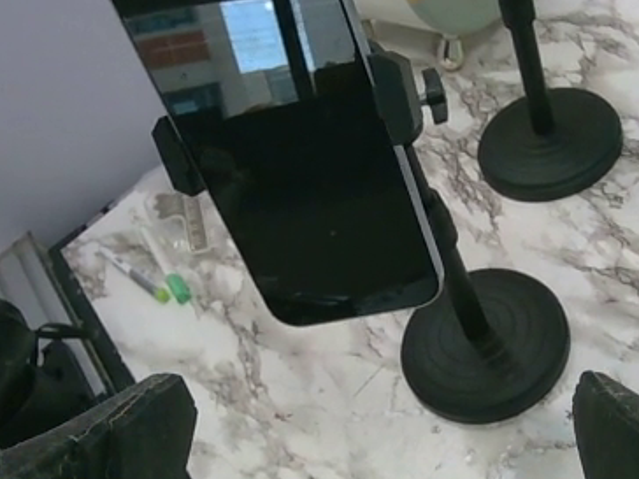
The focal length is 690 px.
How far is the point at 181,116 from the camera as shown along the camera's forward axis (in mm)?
236

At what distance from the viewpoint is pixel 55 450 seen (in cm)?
10.1

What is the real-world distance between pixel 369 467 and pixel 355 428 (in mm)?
31

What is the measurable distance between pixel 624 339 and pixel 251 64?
30.1 centimetres

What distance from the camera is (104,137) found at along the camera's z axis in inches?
30.91

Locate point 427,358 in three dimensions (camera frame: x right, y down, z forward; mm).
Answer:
(71, 78, 444)

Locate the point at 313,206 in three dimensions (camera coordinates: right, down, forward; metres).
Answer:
(-0.001, -0.011, 0.240)

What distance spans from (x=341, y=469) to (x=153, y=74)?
29.6 centimetres

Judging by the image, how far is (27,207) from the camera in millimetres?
780

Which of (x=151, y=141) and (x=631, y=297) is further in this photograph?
(x=151, y=141)

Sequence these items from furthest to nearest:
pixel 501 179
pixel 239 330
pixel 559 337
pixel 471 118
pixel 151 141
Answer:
pixel 151 141 → pixel 471 118 → pixel 239 330 → pixel 501 179 → pixel 559 337

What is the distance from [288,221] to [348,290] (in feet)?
0.109

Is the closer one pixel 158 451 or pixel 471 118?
pixel 158 451

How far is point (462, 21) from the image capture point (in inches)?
24.26

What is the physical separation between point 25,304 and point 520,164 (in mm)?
496

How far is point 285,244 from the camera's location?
250 mm

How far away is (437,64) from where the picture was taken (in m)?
0.668

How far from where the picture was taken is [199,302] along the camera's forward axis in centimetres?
60.2

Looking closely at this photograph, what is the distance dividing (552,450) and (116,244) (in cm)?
48.2

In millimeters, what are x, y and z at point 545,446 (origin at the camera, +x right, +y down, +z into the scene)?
(133, 122, 384)

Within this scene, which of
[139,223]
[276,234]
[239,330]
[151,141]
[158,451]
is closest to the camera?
[158,451]

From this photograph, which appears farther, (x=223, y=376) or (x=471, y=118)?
(x=471, y=118)

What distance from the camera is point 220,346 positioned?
1.829 feet
